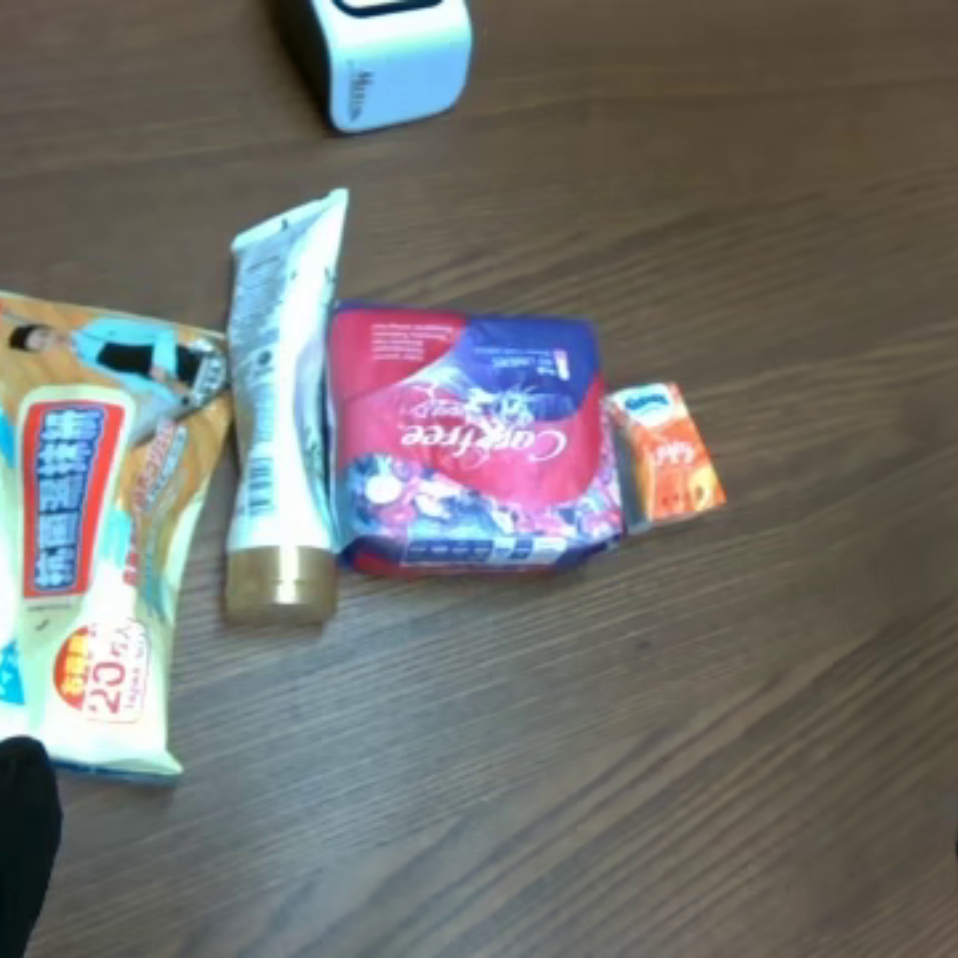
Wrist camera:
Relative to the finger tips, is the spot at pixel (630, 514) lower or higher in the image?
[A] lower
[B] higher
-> [B]
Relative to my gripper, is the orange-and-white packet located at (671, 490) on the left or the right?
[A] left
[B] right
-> [B]
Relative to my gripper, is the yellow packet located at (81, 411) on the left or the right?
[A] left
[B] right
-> [A]
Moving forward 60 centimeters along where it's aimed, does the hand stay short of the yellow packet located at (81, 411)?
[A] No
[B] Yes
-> [A]
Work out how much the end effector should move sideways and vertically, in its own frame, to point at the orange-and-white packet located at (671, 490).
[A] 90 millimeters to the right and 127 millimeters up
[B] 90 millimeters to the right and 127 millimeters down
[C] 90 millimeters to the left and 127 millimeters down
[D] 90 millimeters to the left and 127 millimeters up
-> [B]
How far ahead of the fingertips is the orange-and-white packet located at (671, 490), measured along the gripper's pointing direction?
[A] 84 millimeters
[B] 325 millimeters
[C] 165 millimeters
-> [B]
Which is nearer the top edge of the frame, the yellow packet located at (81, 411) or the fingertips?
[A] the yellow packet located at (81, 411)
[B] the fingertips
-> [A]
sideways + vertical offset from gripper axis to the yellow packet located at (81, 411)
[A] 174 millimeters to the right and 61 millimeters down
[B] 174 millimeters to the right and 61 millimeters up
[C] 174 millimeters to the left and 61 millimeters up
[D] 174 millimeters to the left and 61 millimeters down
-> [D]
